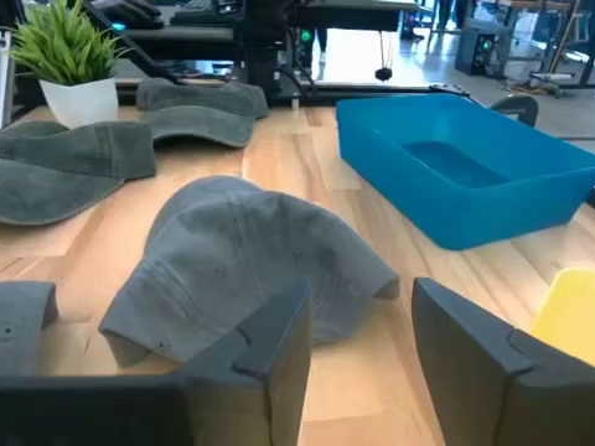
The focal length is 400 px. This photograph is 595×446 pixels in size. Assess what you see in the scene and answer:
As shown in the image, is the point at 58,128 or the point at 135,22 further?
the point at 135,22

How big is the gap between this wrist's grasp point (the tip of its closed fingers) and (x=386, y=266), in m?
0.168

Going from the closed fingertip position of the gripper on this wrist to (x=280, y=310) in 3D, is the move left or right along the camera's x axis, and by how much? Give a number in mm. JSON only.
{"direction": "left", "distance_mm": 23}

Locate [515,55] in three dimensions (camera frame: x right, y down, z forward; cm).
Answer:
(232.3, -179.5, 410.9)

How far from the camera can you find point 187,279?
0.253 m

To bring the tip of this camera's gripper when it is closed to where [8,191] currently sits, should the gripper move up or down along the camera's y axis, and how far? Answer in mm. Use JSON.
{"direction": "up", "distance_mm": 47}

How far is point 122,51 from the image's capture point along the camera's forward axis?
638mm

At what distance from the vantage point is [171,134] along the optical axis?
497 mm

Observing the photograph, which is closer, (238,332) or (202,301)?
(238,332)

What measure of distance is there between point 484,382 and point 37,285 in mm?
262

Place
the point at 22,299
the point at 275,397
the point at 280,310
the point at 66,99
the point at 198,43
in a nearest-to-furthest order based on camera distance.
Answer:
the point at 275,397 < the point at 280,310 < the point at 22,299 < the point at 66,99 < the point at 198,43

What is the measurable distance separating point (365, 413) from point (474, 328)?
17.4 centimetres

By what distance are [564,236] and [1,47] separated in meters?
0.747

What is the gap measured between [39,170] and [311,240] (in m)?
0.296

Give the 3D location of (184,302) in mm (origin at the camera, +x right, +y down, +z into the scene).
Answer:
(-68, 49, 251)

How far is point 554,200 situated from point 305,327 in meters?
0.363

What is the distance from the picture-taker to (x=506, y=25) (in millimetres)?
3966

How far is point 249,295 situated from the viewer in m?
0.269

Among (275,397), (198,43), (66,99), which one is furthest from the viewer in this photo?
(198,43)

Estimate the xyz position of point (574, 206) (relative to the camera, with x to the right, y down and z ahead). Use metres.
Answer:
(0.274, -0.017, 0.375)

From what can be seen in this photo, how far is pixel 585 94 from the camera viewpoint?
3.699m

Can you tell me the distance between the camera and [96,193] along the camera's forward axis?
421mm

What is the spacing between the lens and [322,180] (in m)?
0.468

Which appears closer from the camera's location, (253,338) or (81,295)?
(253,338)

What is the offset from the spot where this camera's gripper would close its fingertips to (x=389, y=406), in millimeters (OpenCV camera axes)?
(34, 86, 118)

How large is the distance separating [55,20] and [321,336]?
1.658ft

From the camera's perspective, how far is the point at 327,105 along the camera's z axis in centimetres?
71.2
